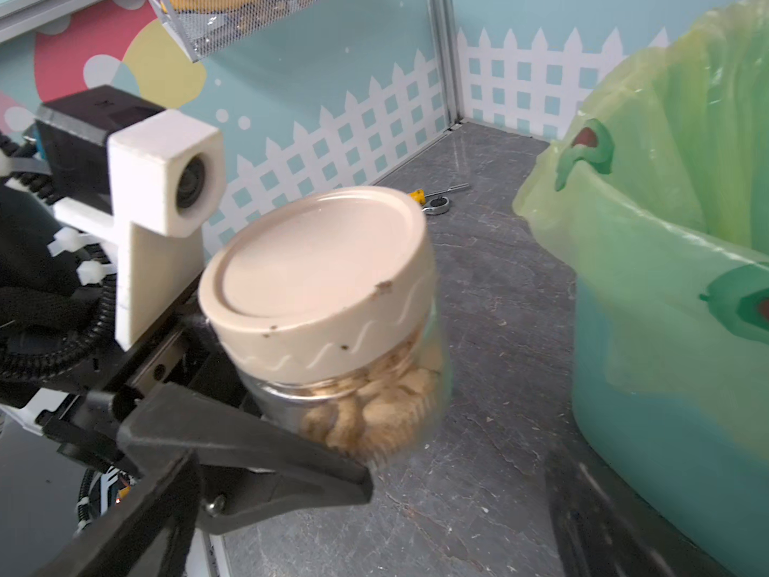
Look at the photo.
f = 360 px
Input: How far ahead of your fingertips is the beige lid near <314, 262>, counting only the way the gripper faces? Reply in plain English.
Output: To be level with the beige lid near <314, 262>, the gripper must still advance 4.7 cm.
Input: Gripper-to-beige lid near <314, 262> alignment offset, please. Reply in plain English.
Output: To point right at the beige lid near <314, 262>, I need to shift 1.8 cm left and 3.7 cm up.
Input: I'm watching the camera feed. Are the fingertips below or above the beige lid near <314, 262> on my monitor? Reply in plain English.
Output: In the image, the fingertips are below the beige lid near <314, 262>.
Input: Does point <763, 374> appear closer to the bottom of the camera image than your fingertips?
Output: No.
